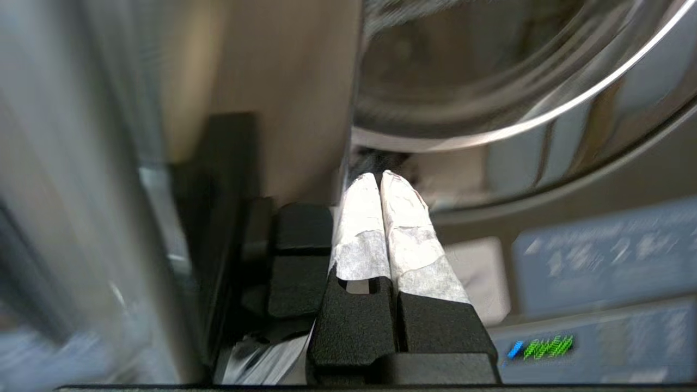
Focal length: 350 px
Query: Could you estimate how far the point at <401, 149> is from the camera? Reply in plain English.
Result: Around 12.4 inches.
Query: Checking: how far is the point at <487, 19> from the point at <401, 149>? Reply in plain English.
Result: That's roughly 4.9 inches.
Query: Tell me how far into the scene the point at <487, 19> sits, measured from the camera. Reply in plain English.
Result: 11.2 inches.
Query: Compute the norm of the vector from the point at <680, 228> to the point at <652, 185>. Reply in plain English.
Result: My estimate is 2.0 inches.
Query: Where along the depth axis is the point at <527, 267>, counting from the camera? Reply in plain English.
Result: Maybe 13.5 inches.
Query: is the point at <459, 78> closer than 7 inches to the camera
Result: No
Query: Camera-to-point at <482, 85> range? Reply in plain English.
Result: It's about 11.7 inches away.
